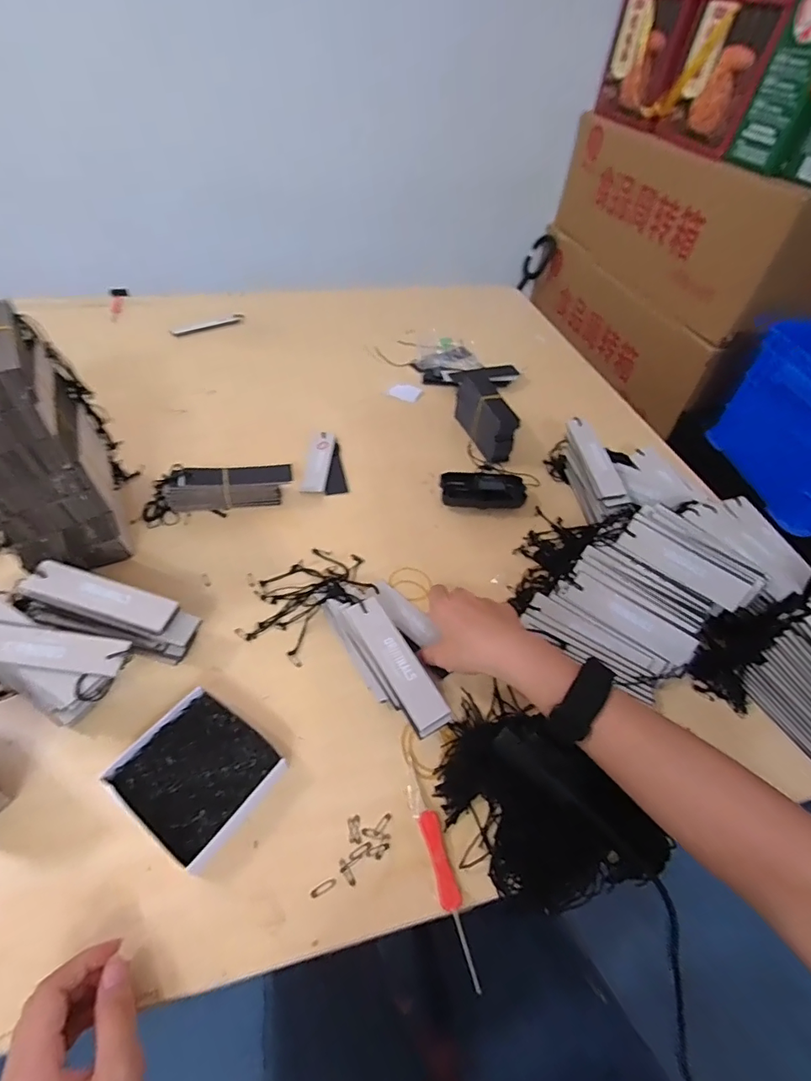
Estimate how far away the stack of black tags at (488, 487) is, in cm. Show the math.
Opposite edges: (440, 490), (526, 490)
Actual size ≈ 11.2 cm
Size in pixels = 526 − 440 = 86 px
Focal length ≈ 490 px
Depth = focal length × actual size ÷ size in pixels = 490 × 11.2 ÷ 86 = 63.8 cm
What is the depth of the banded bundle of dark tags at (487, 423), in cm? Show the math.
Opposite edges: (459, 381), (511, 452)
Actual size ≈ 12.9 cm
Size in pixels = √((511 − 459)² + (452 − 381)²) = 88 px
Depth = focal length × actual size ÷ size in pixels = 490 × 12.9 ÷ 88 = 71.8 cm
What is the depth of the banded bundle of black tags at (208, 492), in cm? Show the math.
Opposite edges: (149, 499), (293, 480)
Actual size ≈ 17.7 cm
Size in pixels = √((293 − 149)² + (499 − 480)²) = 145 px
Depth = focal length × actual size ÷ size in pixels = 490 × 17.7 ÷ 145 = 59.8 cm
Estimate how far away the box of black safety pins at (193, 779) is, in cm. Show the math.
Opposite edges: (144, 828), (250, 724)
Actual size ≈ 12.1 cm
Size in pixels = √((250 − 144)² + (828 − 724)²) = 148 px
Depth = focal length × actual size ÷ size in pixels = 490 × 12.1 ÷ 148 = 40.1 cm
